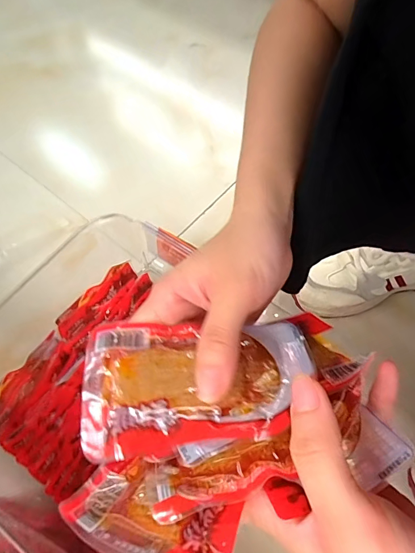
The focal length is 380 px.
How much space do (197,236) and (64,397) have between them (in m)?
0.291

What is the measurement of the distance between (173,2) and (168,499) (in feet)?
3.314

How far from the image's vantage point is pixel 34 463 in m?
0.366

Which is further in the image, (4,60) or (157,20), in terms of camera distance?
(157,20)

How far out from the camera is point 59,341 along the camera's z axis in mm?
418

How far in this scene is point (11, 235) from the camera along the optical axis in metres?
0.561

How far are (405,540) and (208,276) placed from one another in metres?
0.136

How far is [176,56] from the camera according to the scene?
0.755 meters

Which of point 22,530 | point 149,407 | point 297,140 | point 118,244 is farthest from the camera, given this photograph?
point 118,244

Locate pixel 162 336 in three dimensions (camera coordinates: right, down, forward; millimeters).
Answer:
(-24, 32, 203)

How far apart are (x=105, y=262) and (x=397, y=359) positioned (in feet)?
1.358

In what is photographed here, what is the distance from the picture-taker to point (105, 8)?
820 millimetres

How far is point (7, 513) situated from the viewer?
32.2cm

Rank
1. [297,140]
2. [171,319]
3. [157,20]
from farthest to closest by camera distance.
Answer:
1. [157,20]
2. [297,140]
3. [171,319]

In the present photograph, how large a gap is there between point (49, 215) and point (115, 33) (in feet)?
1.854

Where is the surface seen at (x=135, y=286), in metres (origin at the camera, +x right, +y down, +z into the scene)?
(-0.083, 0.011, 0.447)

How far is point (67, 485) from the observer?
349 millimetres

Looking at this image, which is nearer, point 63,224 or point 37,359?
point 37,359

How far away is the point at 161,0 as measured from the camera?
88.4cm

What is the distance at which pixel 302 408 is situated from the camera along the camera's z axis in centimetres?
14.2

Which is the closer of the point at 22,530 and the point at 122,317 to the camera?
the point at 22,530

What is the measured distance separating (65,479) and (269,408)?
0.874 feet

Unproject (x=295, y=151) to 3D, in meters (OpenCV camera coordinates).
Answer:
(0.059, -0.084, 0.257)
